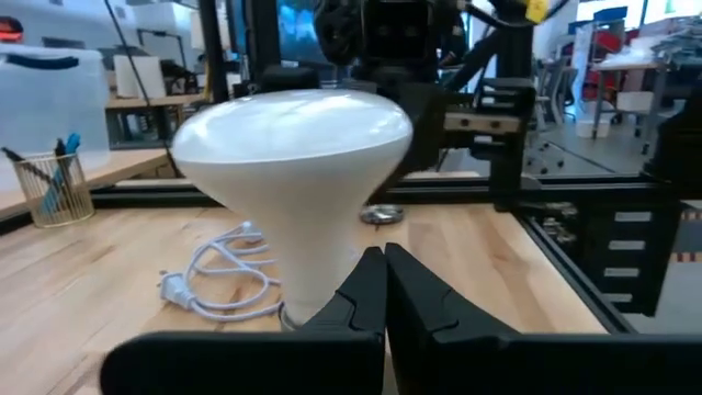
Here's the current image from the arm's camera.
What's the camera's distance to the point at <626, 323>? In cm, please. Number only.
26
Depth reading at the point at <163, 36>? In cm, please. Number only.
361
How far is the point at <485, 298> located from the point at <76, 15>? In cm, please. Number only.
452
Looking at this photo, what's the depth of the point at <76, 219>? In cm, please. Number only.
56
